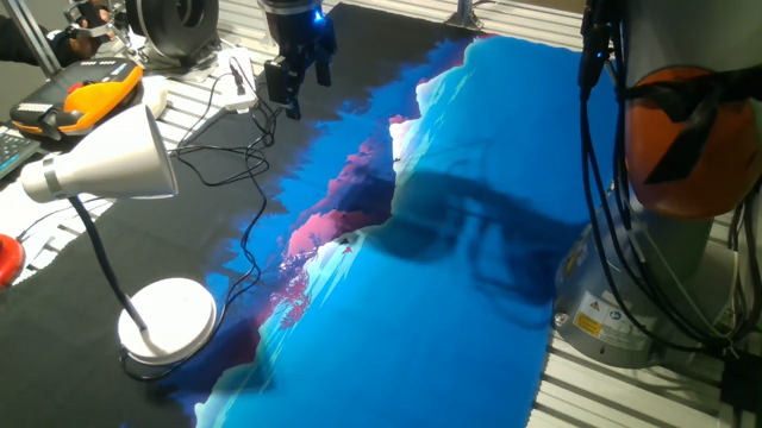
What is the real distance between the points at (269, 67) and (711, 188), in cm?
52.9
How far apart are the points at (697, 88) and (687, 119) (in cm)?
2.6
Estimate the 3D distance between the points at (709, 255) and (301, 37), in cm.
56.9
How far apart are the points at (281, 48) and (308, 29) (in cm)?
4.8
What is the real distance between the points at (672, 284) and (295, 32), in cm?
56.0
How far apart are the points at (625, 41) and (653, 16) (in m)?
0.04
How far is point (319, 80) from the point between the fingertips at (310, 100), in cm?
4.4
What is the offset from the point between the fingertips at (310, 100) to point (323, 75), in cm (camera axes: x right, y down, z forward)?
1.9, -4.1, 1.1
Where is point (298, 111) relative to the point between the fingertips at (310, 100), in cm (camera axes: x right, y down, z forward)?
-1.2, 2.4, -4.1
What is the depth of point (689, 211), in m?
0.50
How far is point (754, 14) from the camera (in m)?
0.43
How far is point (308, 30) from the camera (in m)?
0.71
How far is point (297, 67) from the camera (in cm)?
75.5
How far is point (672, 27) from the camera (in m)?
0.46
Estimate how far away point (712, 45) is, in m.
0.45
